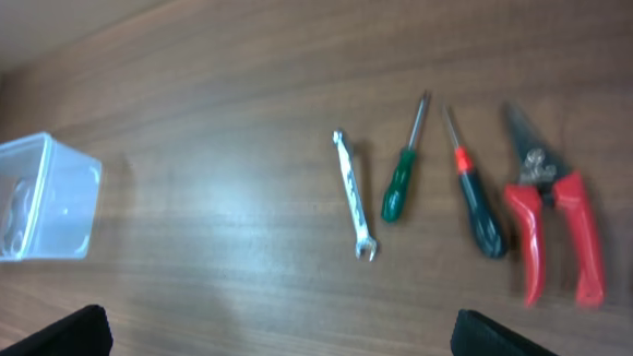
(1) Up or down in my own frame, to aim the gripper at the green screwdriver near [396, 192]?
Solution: Move down.
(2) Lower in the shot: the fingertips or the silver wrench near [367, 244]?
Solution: In the shot, the fingertips appear lower than the silver wrench near [367, 244].
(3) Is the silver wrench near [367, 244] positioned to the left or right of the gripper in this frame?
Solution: I'm going with right.
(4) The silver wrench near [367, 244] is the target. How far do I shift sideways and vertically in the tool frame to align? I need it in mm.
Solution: It's 81 millimetres to the right and 111 millimetres down in the gripper's frame.
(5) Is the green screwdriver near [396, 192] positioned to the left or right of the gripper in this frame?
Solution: I'm going with right.
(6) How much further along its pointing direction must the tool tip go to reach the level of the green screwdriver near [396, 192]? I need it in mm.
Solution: About 226 millimetres.
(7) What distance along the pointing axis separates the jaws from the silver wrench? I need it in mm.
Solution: Estimated 217 millimetres.
